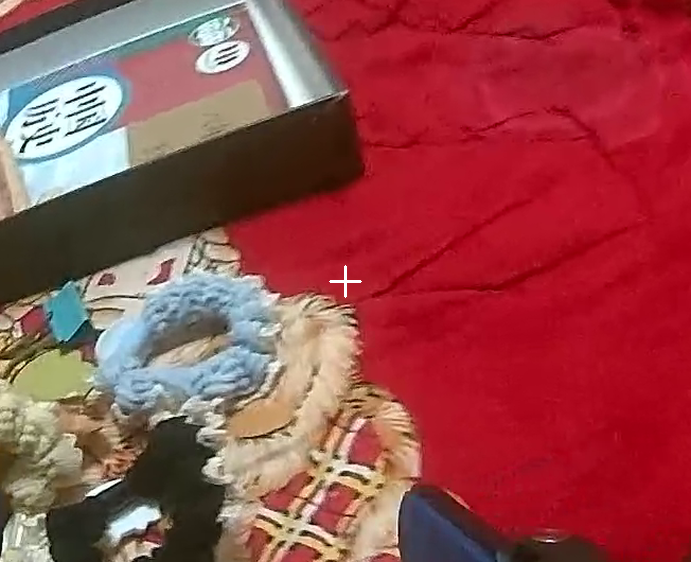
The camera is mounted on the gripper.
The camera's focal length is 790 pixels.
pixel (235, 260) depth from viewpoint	310 mm.
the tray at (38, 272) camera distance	312 mm.
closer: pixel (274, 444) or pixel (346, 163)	Pixel (274, 444).
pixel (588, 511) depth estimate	193 mm.
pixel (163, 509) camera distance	207 mm.
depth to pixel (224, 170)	309 mm.
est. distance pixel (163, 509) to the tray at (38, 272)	147 mm.
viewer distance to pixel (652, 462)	199 mm.
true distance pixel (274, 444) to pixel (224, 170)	119 mm.
